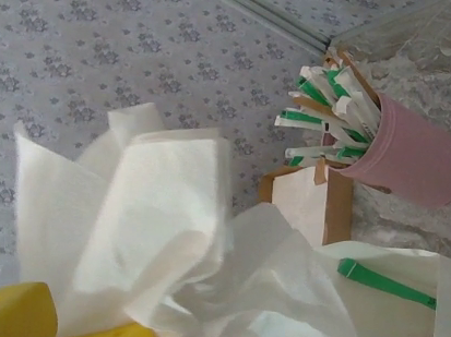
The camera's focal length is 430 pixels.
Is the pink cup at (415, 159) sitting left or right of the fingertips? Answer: right
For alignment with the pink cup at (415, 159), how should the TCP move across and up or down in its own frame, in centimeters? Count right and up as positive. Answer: 18.0, -16.1
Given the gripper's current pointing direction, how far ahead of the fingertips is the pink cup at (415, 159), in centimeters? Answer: 36.5
